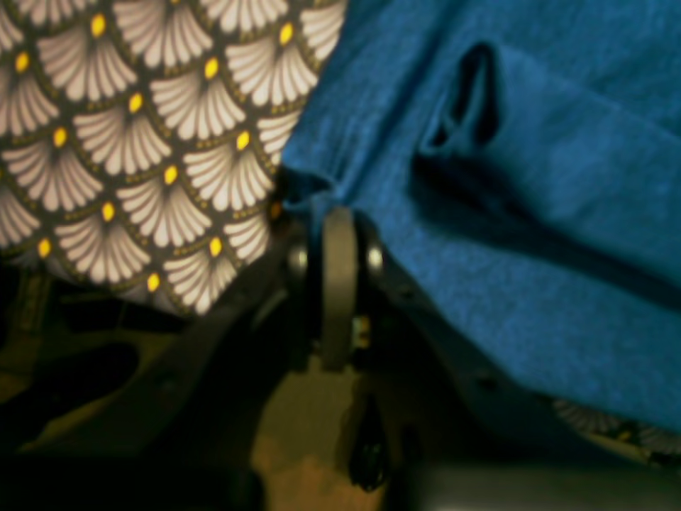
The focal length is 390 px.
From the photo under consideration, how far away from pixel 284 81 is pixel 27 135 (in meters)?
0.090

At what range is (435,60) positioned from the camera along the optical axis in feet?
0.425

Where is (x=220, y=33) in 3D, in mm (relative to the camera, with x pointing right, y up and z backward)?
(-41, 76, -131)

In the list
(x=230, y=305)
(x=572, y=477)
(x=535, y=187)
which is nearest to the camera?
(x=572, y=477)

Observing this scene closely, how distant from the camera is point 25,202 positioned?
0.129 metres

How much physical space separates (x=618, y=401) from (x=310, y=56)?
16.6 cm

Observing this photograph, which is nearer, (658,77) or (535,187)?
(535,187)

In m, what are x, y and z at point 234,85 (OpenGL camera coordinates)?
(-0.037, 0.059, -0.133)

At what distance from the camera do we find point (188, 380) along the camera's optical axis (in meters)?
0.061

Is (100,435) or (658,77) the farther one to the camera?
(658,77)

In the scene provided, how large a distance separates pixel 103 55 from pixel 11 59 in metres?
0.031

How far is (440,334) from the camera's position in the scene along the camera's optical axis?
0.244 ft

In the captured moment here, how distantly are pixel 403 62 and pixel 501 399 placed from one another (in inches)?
4.20

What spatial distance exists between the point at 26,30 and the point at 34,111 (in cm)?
2.6

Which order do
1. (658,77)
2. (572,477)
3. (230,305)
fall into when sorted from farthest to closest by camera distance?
(658,77) → (230,305) → (572,477)

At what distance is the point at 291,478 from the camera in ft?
3.203

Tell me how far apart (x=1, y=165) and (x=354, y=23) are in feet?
0.430

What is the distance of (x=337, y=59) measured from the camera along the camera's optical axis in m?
0.132

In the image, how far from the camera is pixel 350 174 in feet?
0.410

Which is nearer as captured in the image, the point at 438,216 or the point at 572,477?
the point at 572,477

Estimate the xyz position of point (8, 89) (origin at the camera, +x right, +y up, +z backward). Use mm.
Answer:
(-113, 57, -125)

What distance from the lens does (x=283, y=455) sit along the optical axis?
38.08 inches

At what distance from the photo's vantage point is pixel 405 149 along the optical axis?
13.1 centimetres
